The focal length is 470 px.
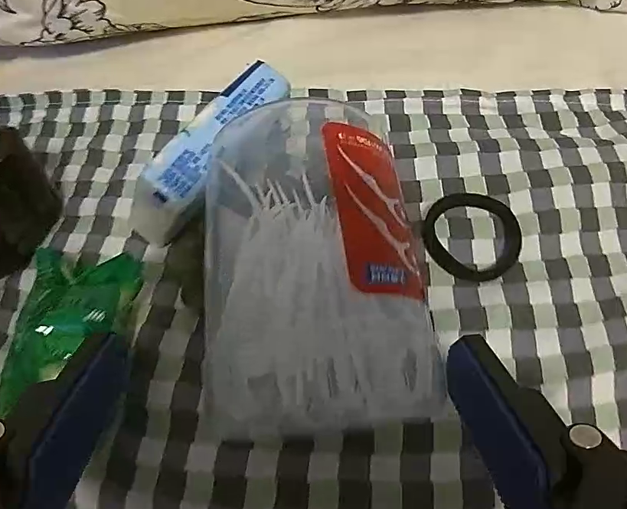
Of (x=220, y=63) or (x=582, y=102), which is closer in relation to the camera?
(x=582, y=102)

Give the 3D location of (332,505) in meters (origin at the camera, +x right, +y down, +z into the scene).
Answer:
(0.006, 0.075, 0.128)

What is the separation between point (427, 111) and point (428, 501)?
0.166 metres

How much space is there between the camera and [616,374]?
13.7cm

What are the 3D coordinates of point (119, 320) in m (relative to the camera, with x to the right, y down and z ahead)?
(-0.064, 0.023, 0.147)

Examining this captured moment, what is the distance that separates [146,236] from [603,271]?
18.1 centimetres

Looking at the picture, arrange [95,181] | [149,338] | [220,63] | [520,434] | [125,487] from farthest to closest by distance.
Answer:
[220,63] > [95,181] > [149,338] > [125,487] > [520,434]

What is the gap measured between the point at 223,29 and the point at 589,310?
0.259 metres

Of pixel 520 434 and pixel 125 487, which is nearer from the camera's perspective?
pixel 520 434

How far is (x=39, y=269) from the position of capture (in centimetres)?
17.3

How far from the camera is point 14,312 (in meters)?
0.170

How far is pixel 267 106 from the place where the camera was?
13.1 centimetres

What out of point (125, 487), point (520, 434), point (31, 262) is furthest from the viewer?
point (31, 262)

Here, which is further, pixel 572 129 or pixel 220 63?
pixel 220 63

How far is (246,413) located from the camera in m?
0.108

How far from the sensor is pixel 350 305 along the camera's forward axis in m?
0.104

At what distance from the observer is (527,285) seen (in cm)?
16.3

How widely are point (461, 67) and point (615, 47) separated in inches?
5.12

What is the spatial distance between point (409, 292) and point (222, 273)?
47 millimetres

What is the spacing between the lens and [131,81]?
0.254 m

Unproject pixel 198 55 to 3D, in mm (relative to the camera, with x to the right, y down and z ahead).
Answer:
(-69, -119, 261)

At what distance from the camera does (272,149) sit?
12.5 cm

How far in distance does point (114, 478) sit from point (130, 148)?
0.153 meters
